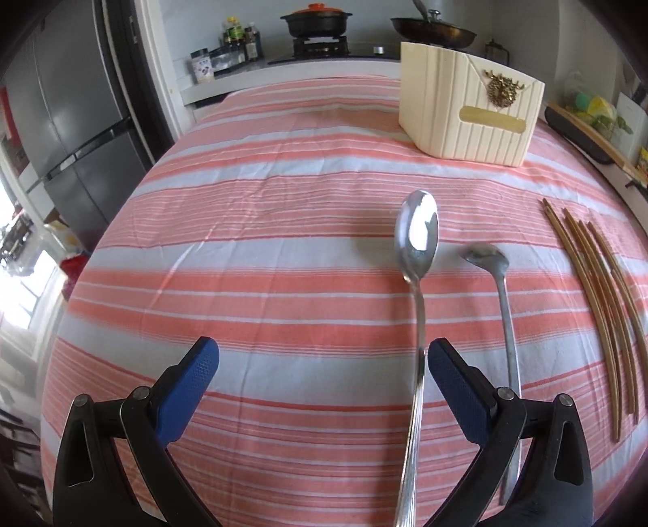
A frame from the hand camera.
| camera range to the smaller spoon @ x=486, y=260 | 5.5 inches |
| camera range to the larger spoon @ x=417, y=243 | 5.3 inches |
| camera range to pixel x=383, y=106 | 13.4 inches |
| camera range to pixel x=192, y=311 | 5.6 inches |
| camera range to pixel x=478, y=282 | 5.5 inches |
| camera range to pixel x=433, y=460 | 3.3 inches |
| pixel x=363, y=322 camera range | 5.2 inches |
